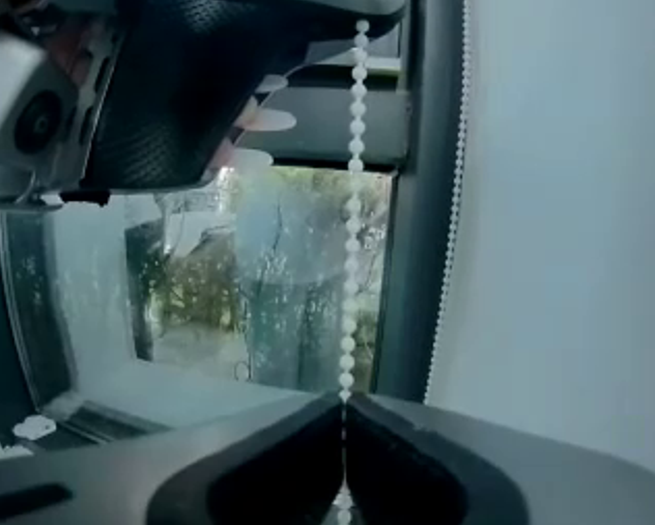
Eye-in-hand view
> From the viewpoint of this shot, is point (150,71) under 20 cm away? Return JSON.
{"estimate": true}
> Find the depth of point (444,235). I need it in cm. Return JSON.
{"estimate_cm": 21.9}
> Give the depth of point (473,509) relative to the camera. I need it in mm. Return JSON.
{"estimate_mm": 47}
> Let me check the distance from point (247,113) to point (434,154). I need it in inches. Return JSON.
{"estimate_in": 6.1}
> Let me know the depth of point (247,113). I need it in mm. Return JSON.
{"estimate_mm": 100}
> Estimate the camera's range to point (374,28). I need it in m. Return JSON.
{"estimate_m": 0.083}
